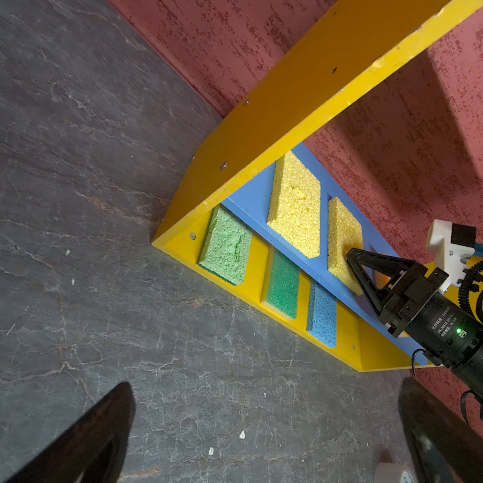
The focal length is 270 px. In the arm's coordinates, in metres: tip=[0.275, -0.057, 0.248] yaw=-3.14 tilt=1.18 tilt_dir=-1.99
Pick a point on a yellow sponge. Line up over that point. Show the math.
Yellow sponge: at (346, 234)
Where the gripper would land: (69, 408)
Error right in the image ≈ 0.256 m
Error up in the image ≈ 0.211 m
Image right, in the arm's axes = (cos(yaw), sin(yaw)) = (cos(-3.14), sin(-3.14)) = (-1.000, -0.002)
Image up, in the arm's axes = (-sin(yaw), cos(yaw)) = (0.002, -1.000)
Move = error right × image right + error up × image up = 0.256 × (-1.000, -0.002) + 0.211 × (0.002, -1.000) = (-0.256, -0.212) m
New position = tip + move = (0.275, -0.057) + (-0.256, -0.212) = (0.019, -0.269) m
Length of the move = √((-0.256)² + (-0.212)²) = 0.332 m
Lined up to begin with (within 0.02 m)? 0.332 ≥ 0.02, so no
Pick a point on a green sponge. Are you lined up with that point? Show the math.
Green sponge: at (228, 237)
Where the gripper would land: (69, 408)
Error right in the image ≈ 0.131 m
Error up in the image ≈ 0.206 m
Image right, in the arm's axes = (cos(yaw), sin(yaw)) = (cos(-3.14), sin(-3.14)) = (-1.000, -0.002)
Image up, in the arm's axes = (-sin(yaw), cos(yaw)) = (0.002, -1.000)
Move = error right × image right + error up × image up = 0.131 × (-1.000, -0.002) + 0.206 × (0.002, -1.000) = (-0.131, -0.206) m
New position = tip + move = (0.275, -0.057) + (-0.131, -0.206) = (0.144, -0.263) m
Length of the move = √((-0.131)² + (-0.206)²) = 0.244 m
Lined up (within 0.02 m)? 0.244 ≥ 0.02, so no
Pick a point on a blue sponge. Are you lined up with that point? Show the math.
Blue sponge: at (322, 316)
Where the gripper would land: (69, 408)
Error right in the image ≈ 0.367 m
Error up in the image ≈ 0.144 m
Image right, in the arm's axes = (cos(yaw), sin(yaw)) = (cos(-3.14), sin(-3.14)) = (-1.000, -0.002)
Image up, in the arm's axes = (-sin(yaw), cos(yaw)) = (0.002, -1.000)
Move = error right × image right + error up × image up = 0.367 × (-1.000, -0.002) + 0.144 × (0.002, -1.000) = (-0.367, -0.145) m
New position = tip + move = (0.275, -0.057) + (-0.367, -0.145) = (-0.092, -0.202) m
Length of the move = √((-0.367)² + (-0.145)²) = 0.395 m
Lined up (within 0.02 m)? 0.395 ≥ 0.02, so no
